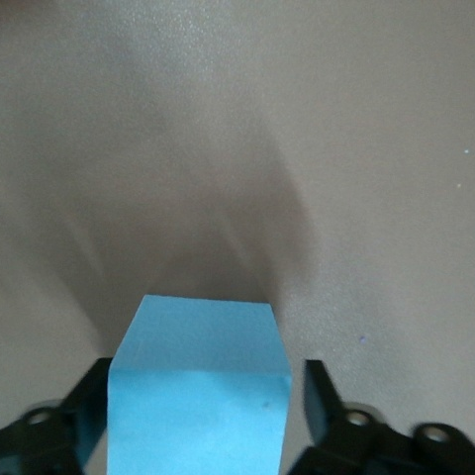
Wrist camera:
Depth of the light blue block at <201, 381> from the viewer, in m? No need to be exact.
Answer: 0.12 m
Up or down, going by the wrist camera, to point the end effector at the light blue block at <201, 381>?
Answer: Up
